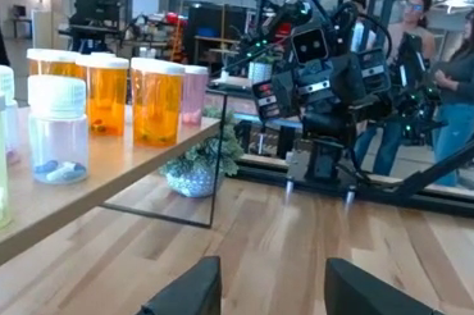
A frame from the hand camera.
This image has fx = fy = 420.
Prompt: My fingers need to get to the pink bottle. Left or right, up or down, forward or back, by how much each in centimetres?
Response: left 6.4 centimetres, up 2.7 centimetres and forward 38.9 centimetres

Prompt: For alignment with the white cap @ (x=55, y=91), how should the TCP move sideways and vertically in the tool frame in centimetres?
Response: left 11.6 centimetres and up 3.6 centimetres

Prompt: How far ahead, along the approach direction, is the white cap @ (x=55, y=91) from the gripper fingers in centimetres?
Response: ~14.5 centimetres

